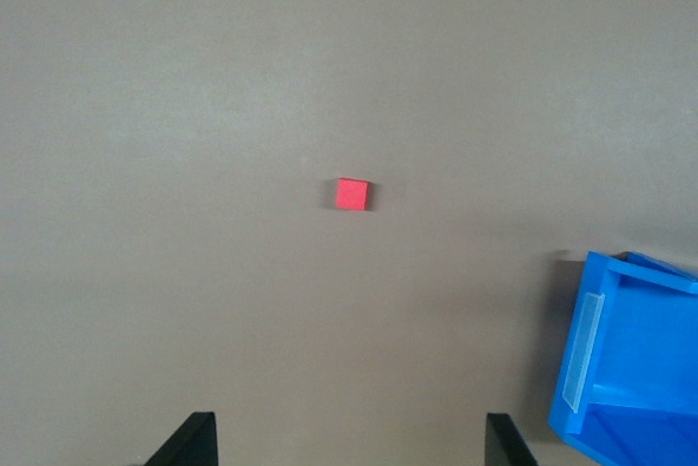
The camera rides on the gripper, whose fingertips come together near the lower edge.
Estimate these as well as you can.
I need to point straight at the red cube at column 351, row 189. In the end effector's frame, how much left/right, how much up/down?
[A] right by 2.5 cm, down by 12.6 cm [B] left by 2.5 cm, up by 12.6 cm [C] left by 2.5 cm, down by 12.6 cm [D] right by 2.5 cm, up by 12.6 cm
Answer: B
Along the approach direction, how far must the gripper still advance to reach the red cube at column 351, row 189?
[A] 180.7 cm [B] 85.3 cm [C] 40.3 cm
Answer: C
